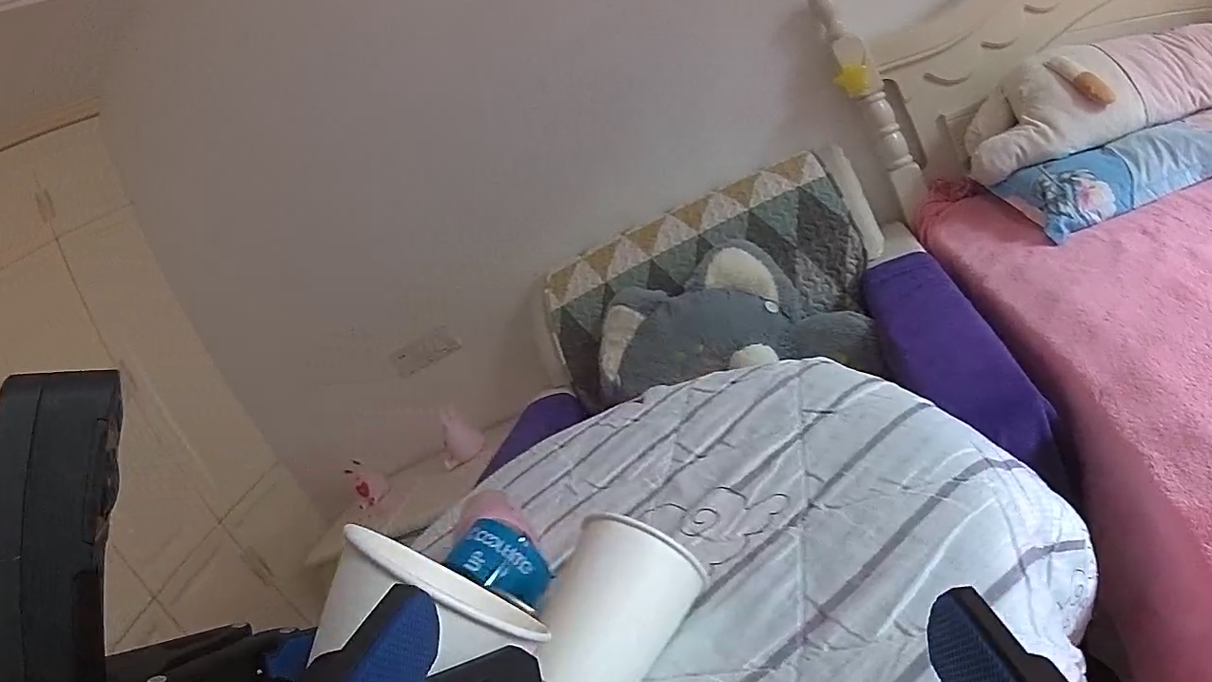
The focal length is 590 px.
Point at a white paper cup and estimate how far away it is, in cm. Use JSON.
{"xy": [630, 582], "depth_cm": 26.6}
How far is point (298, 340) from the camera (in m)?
1.622
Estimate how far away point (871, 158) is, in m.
1.145
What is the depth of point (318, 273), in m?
1.489
